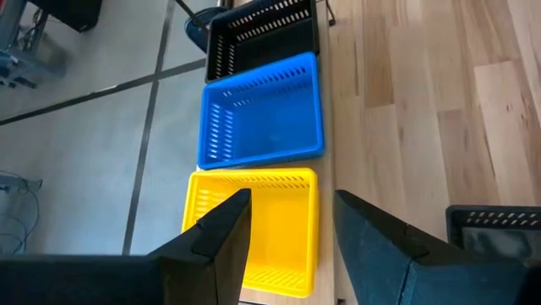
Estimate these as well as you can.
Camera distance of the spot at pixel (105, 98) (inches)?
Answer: about 90.8 in
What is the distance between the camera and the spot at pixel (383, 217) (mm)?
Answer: about 79 mm
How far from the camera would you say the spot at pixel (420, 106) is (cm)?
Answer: about 33.7 cm
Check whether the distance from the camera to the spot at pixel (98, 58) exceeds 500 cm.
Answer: no
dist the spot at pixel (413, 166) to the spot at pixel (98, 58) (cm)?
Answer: about 301.4 cm
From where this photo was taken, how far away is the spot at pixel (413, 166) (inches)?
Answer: about 12.7 in
